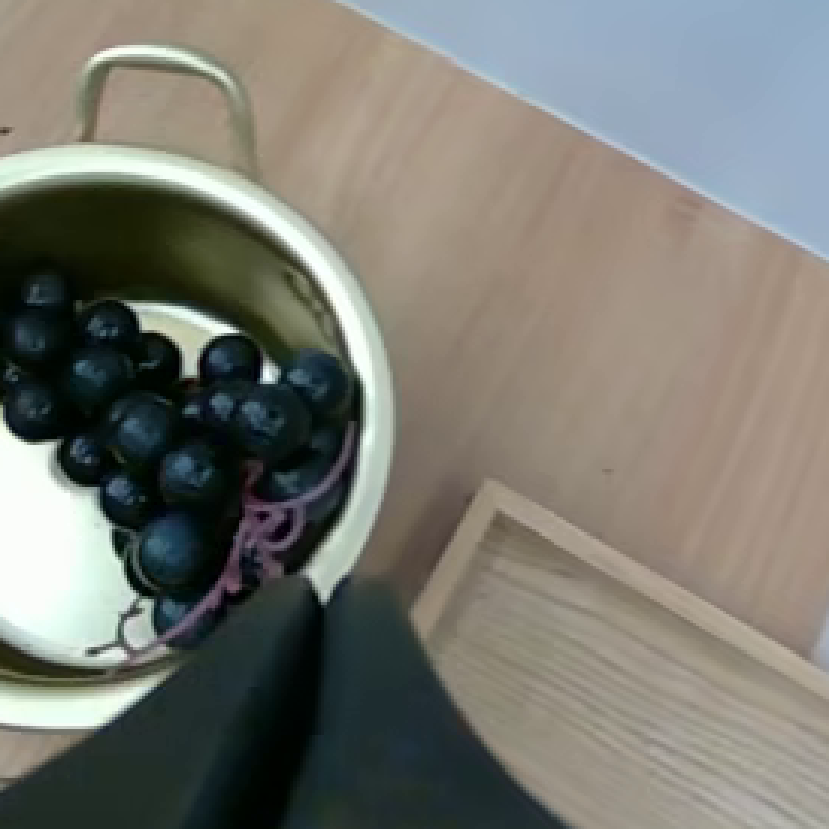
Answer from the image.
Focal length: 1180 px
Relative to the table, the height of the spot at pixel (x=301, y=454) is 7.0 centimetres.
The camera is 38.3 centimetres above the table.
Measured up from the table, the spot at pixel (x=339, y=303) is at 7.3 centimetres.
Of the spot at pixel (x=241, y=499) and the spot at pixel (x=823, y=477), the spot at pixel (x=241, y=499) is higher.
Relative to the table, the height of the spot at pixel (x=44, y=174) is 6.5 centimetres.
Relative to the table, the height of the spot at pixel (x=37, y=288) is 3.5 centimetres.
